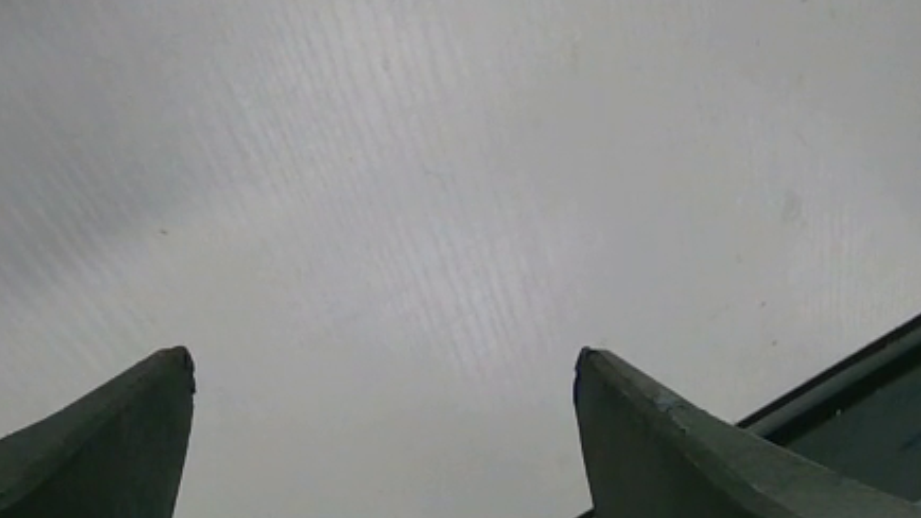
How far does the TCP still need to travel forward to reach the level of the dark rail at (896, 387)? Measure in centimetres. 15.2
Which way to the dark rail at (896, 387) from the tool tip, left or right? right
